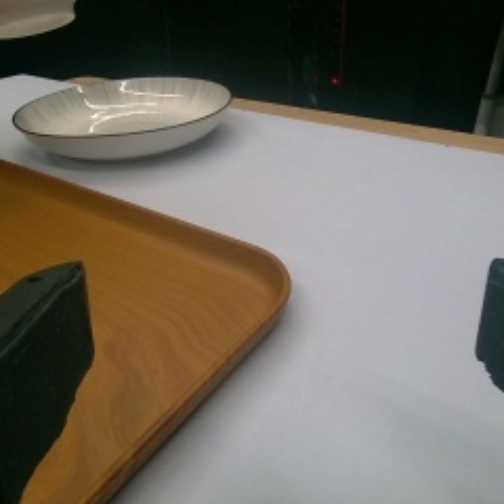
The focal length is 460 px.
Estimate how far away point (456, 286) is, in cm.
21.2
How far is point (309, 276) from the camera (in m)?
0.22
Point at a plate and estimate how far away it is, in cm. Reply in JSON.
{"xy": [120, 116], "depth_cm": 43.2}
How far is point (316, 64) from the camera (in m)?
1.49
